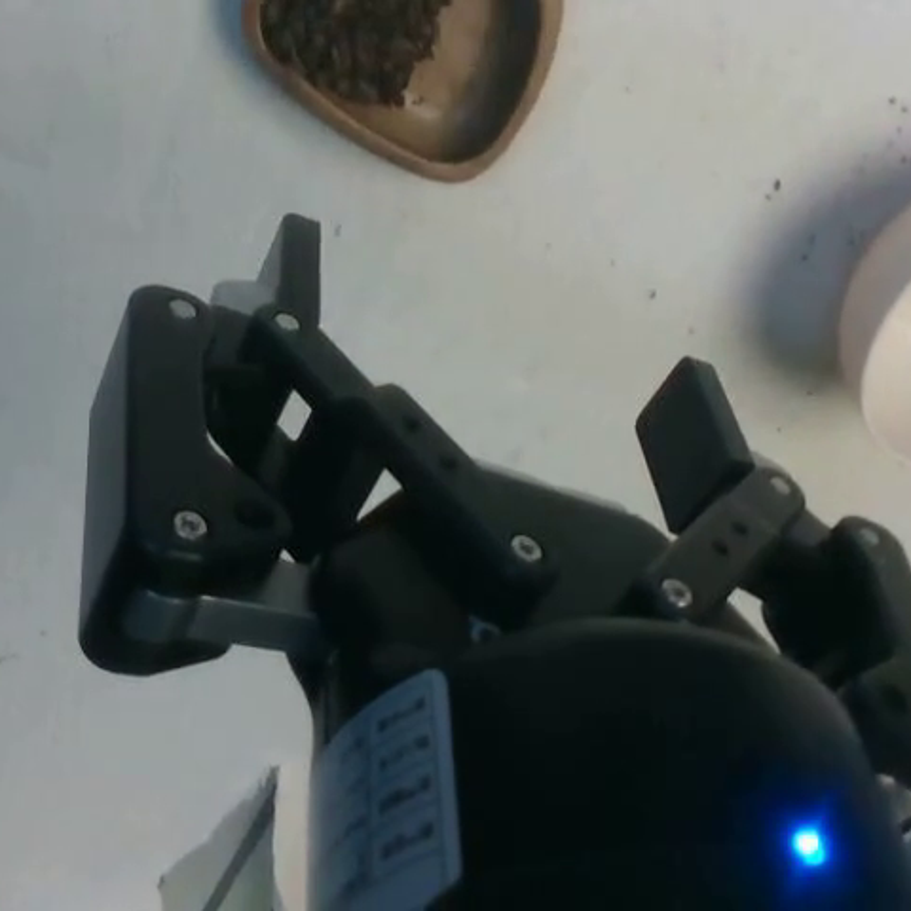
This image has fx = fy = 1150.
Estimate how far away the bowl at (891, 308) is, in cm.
41.8
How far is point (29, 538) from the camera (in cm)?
46.9
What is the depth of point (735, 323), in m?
0.441
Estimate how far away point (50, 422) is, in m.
0.435
